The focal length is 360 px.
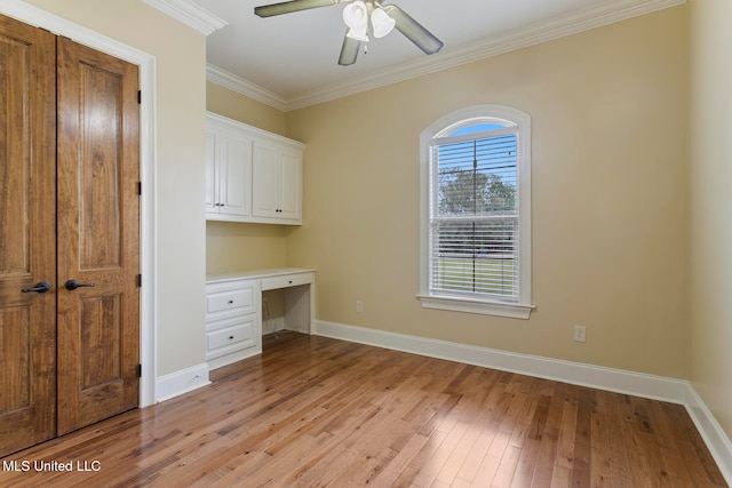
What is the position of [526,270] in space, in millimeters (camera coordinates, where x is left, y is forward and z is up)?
(-1414, 3197, -231)

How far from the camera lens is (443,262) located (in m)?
3.68

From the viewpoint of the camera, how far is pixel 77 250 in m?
2.22

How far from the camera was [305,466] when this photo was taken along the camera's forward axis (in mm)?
1902

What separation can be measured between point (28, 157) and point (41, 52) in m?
0.61

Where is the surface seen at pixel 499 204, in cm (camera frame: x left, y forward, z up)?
(-123, 336, 37)

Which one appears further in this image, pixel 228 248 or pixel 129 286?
pixel 228 248

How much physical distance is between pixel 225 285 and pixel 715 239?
140 inches

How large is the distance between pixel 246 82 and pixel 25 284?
9.96 feet

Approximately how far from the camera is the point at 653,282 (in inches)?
107

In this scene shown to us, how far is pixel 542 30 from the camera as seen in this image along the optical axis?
3.05m

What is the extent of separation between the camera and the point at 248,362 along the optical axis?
11.3ft

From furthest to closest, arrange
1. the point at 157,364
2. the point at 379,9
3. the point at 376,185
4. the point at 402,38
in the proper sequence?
the point at 376,185
the point at 402,38
the point at 157,364
the point at 379,9

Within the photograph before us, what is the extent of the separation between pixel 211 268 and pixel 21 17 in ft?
7.97

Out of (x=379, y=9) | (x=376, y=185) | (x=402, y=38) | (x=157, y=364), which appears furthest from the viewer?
(x=376, y=185)

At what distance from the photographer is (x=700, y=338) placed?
7.63 feet

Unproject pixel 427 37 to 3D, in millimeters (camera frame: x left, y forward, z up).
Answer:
(-420, 2494, 1421)

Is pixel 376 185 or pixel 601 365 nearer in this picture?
pixel 601 365

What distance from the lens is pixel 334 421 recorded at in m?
2.38

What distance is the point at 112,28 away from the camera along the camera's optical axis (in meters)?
2.38

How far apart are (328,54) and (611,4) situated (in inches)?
93.3

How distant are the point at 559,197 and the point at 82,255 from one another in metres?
3.51

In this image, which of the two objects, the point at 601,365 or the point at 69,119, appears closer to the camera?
the point at 69,119
